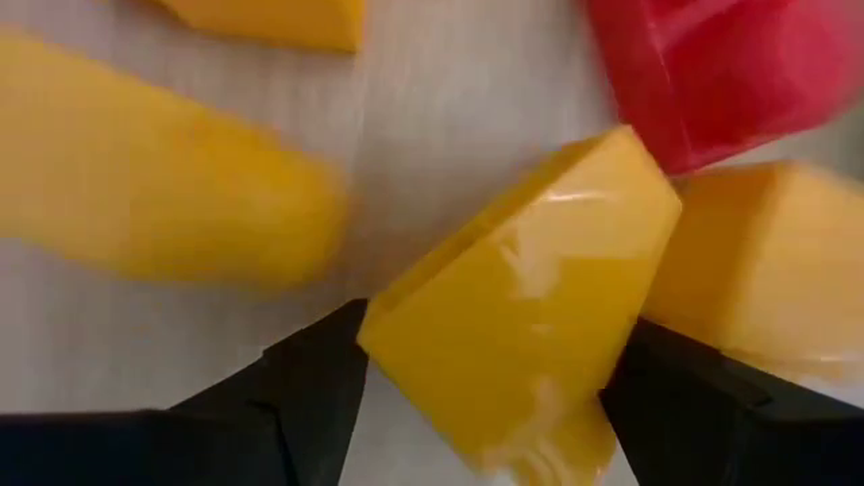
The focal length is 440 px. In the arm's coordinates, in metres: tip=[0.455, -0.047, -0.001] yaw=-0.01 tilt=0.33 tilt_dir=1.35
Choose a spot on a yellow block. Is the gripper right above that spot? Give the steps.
Yellow block: at (519, 297)
Going straight down, the gripper lands at: (475, 319)
Gap right in the picture ≈ 0.002 m
Gap up in the picture ≈ 0.011 m
Picture right, in the arm's axes = (cos(yaw), sin(yaw)) = (cos(-0.01), sin(-0.01)) = (1.000, -0.010)
Picture up, in the arm's axes = (-sin(yaw), cos(yaw)) = (0.010, 1.000)
Move = gap right × picture right + gap up × picture up = 0.002 × (1.000, -0.010) + 0.011 × (0.010, 1.000) = (0.002, 0.011) m
Target = tip + move = (0.455, -0.047) + (0.002, 0.011) = (0.457, -0.036) m
Length of the move = √(0.002² + 0.011²) = 0.011 m
Lined up (within 0.02 m)? 0.011 < 0.02, so yes
